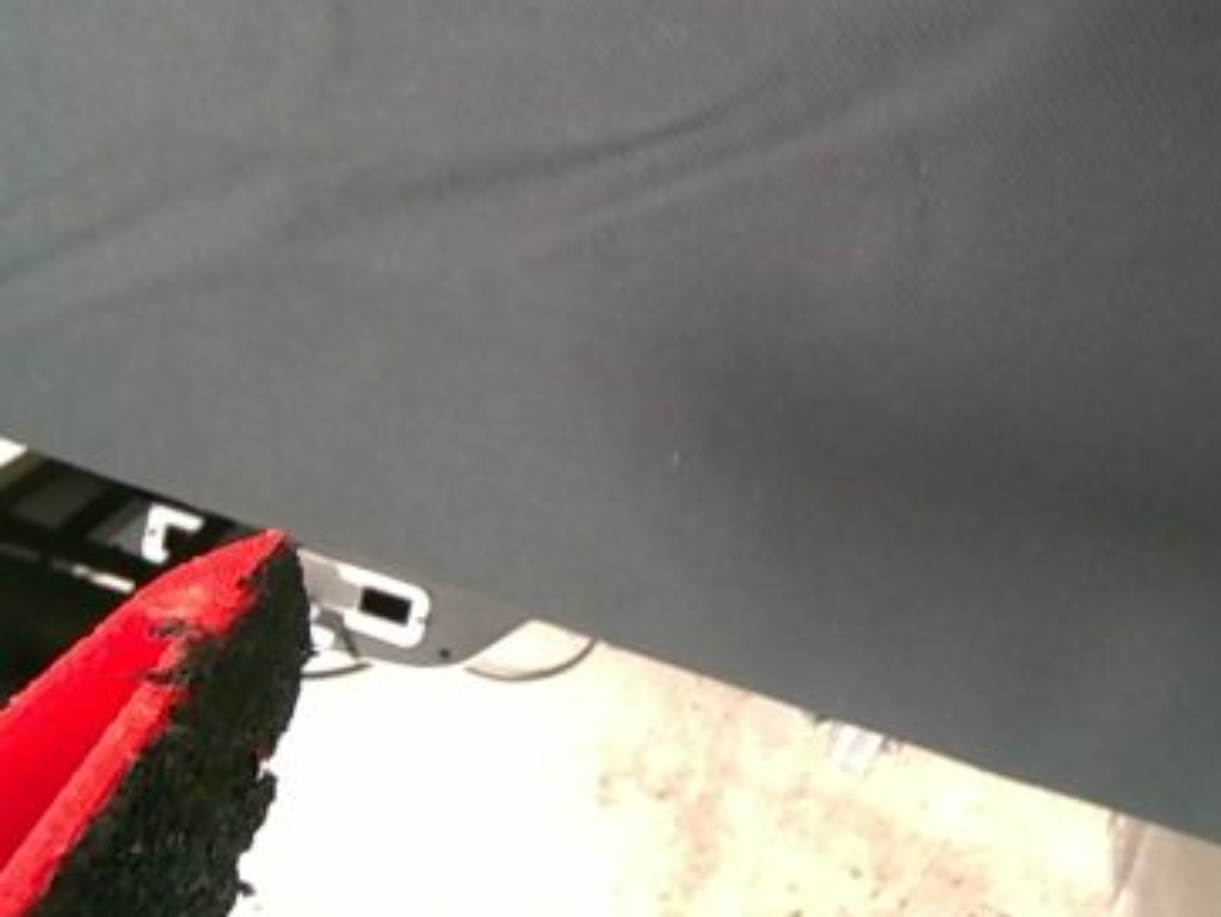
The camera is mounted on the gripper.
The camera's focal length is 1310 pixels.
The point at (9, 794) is 106mm above the table.
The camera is 151mm above the table.
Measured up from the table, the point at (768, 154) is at 0mm.
